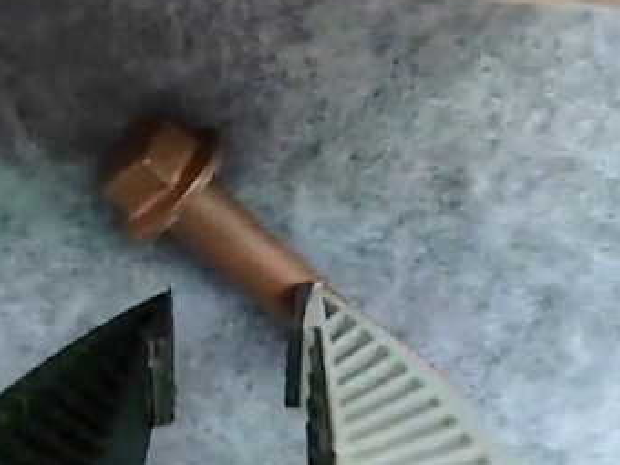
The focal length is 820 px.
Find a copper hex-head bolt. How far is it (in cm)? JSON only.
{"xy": [161, 186], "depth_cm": 11.3}
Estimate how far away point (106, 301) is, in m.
0.129
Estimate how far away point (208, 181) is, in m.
0.118
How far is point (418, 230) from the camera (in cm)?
13.0
